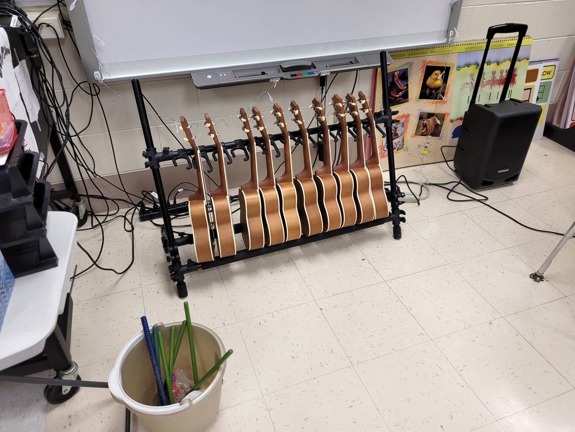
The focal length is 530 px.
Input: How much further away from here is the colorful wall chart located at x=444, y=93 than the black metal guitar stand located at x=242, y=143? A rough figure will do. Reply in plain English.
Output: Behind the black metal guitar stand located at x=242, y=143, at a greater camera distance, sits the colorful wall chart located at x=444, y=93, by 2 ft.
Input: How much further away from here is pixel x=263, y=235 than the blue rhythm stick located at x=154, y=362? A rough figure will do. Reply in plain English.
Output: Behind the blue rhythm stick located at x=154, y=362, at a greater camera distance, sits pixel x=263, y=235, by 2 ft.
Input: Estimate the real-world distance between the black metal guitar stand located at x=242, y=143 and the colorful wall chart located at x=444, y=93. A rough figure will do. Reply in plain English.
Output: The straight-line distance between the black metal guitar stand located at x=242, y=143 and the colorful wall chart located at x=444, y=93 is 4 ft.
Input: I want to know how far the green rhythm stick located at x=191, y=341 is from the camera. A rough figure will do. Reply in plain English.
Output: The green rhythm stick located at x=191, y=341 sits 5 ft from the camera.
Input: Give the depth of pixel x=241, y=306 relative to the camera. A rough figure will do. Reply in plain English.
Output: Looking through the camera, pixel x=241, y=306 is about 6 ft away.
